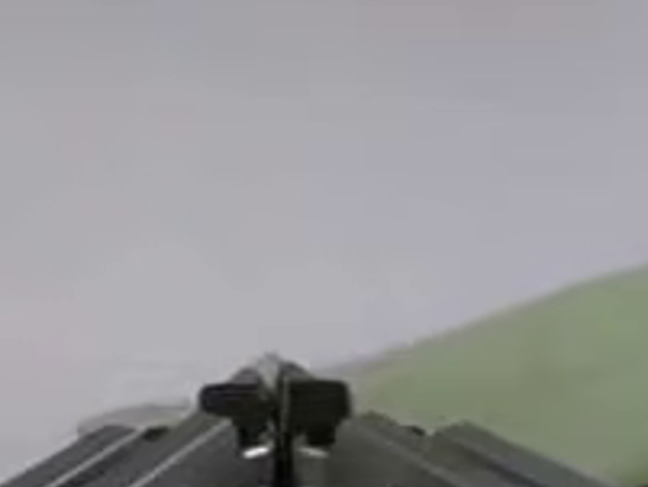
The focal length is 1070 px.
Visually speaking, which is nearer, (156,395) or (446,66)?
(156,395)

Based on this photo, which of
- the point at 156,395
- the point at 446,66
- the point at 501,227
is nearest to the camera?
the point at 156,395

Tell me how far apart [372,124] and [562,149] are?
3.03 inches

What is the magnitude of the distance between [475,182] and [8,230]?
0.175m

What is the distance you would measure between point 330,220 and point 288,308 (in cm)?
5.4

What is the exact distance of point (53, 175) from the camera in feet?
1.232

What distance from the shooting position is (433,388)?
30.0 cm

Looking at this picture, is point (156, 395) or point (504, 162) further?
point (504, 162)

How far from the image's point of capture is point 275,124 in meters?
0.429

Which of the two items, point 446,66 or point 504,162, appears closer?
point 504,162

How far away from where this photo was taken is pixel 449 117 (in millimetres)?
451

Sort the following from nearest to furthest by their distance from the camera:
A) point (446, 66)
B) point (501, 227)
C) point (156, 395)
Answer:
1. point (156, 395)
2. point (501, 227)
3. point (446, 66)

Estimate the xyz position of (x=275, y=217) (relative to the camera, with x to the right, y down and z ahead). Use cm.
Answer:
(-1.8, -0.9, 37.2)

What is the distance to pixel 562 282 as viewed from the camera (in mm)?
361

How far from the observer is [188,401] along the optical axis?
29.2 cm

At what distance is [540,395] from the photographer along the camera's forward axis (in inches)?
11.93

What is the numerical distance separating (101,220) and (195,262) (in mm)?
39

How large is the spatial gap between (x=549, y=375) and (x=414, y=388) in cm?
4.0

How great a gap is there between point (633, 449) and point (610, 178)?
157mm

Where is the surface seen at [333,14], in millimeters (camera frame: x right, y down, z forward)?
(4, -115, 531)

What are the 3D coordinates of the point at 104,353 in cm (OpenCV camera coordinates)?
(-6.3, 3.1, 30.2)

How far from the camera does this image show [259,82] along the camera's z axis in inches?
18.06

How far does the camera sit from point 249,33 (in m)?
0.501
